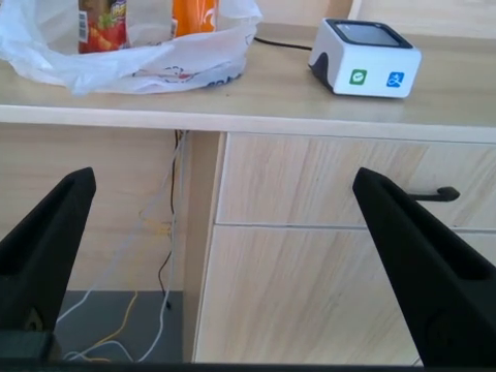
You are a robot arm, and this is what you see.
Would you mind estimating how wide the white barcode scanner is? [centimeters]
13.1

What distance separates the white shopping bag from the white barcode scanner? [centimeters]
26.5

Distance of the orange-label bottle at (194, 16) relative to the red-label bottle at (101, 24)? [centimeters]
11.5

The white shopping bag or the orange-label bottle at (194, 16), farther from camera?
orange-label bottle

